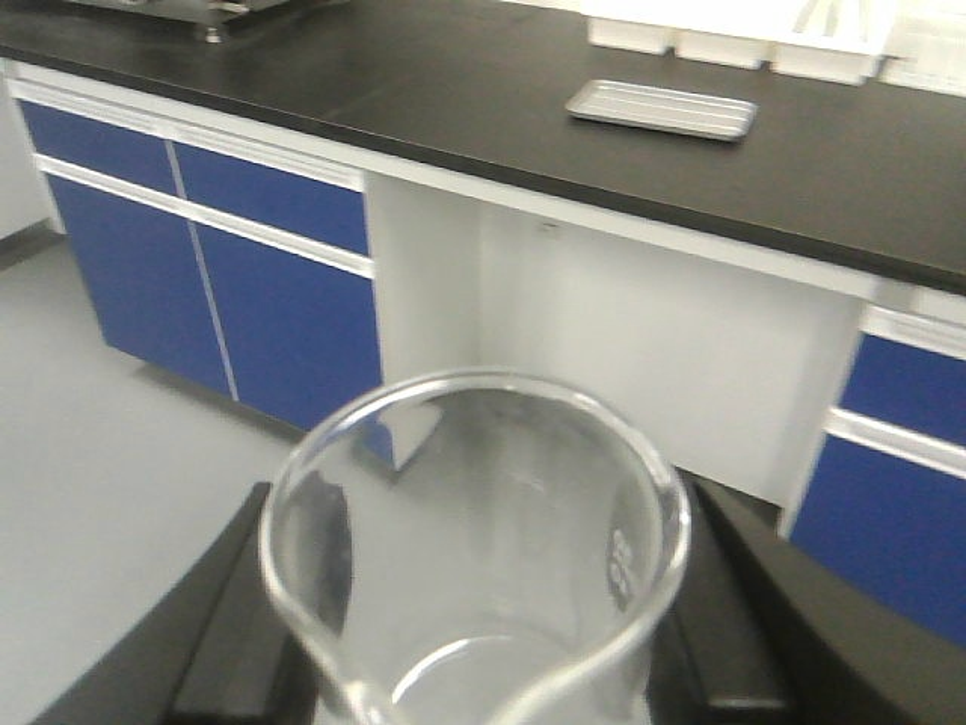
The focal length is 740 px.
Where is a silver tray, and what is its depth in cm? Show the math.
Pixel: (645, 106)
Edge pixels: (575, 96), (750, 123)
Span in the image = √((750 - 575)² + (123 - 96)²) = 177 px
Physical span ≈ 24.3 cm
Distance = focal length × physical span / span in the image = 740 × 24.3 / 177 = 101.6 cm
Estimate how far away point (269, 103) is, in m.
1.062
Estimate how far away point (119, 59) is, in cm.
121.3
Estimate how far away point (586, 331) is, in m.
1.435
